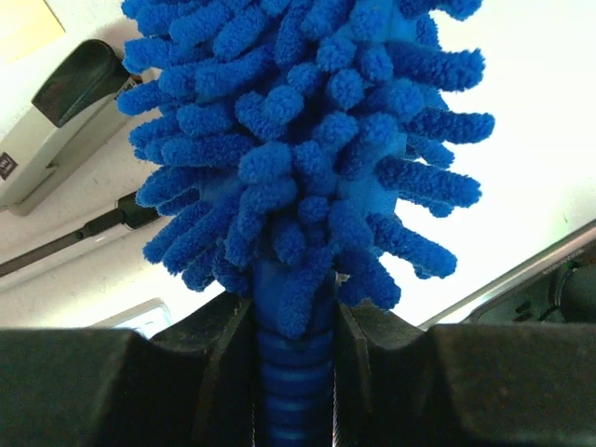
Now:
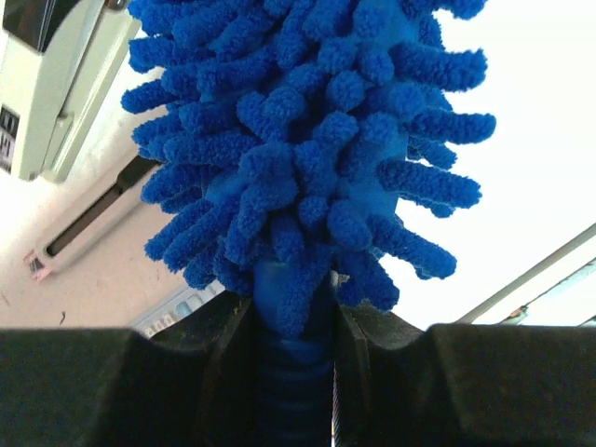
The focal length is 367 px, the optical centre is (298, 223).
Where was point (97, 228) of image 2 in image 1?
[49, 262]
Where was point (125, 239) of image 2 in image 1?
[70, 275]
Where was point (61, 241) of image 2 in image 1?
[8, 267]
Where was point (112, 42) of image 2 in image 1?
[109, 122]
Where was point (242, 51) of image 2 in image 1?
moved
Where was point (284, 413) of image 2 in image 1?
moved
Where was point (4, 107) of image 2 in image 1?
[4, 154]
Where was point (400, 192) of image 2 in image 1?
on the gripper
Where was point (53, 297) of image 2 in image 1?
out of view
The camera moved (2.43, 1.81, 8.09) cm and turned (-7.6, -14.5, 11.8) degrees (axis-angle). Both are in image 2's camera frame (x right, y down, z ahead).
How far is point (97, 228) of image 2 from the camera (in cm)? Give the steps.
Same point in image 1: (49, 262)
Lens distortion: small
Corrected for the turn = (49, 262) rotated by (7.6, 14.5, -11.8) degrees = (175, 246)
Parallax in x = 175 - 97 = 78 px
Pixels from centre = 175 - 298 = -123 px
Depth = (focal length * move right - pixels from centre * move ahead) / parallax = (367 * 2.43 - (-123) * 8.09) / 78 = (891.81 - (-995.07)) / 78 = 1886.88 / 78 = 24.2 cm
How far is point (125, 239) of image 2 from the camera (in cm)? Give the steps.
Same point in image 1: (70, 275)
Lens distortion: small
Corrected for the turn = (70, 275) rotated by (7.6, 14.5, -11.8) degrees = (194, 254)
Parallax in x = 194 - 125 = 69 px
Pixels from centre = 194 - 298 = -104 px
Depth = (focal length * move right - pixels from centre * move ahead) / parallax = (367 * 2.43 - (-104) * 8.09) / 69 = (891.81 - (-841.36)) / 69 = 1733.17 / 69 = 25.1 cm
